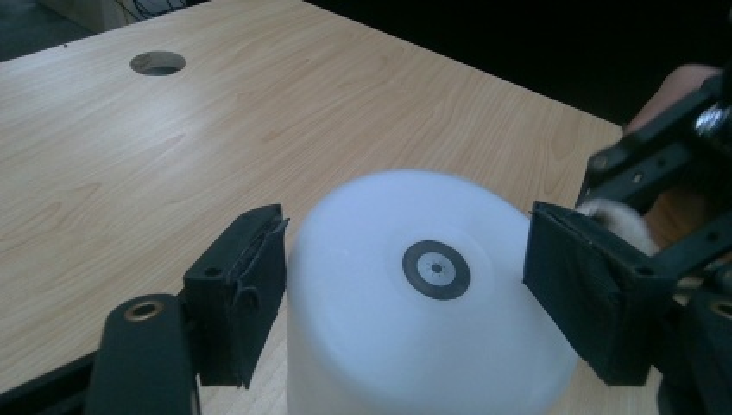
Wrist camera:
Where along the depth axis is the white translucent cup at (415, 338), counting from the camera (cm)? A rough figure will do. 9 cm
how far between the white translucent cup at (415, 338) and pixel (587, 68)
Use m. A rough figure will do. 0.56 m
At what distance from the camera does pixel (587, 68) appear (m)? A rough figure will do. 0.51 m
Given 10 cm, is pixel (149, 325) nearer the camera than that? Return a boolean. True
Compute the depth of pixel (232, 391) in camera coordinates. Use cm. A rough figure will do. 18 cm
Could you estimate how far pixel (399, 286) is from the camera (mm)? 94 mm
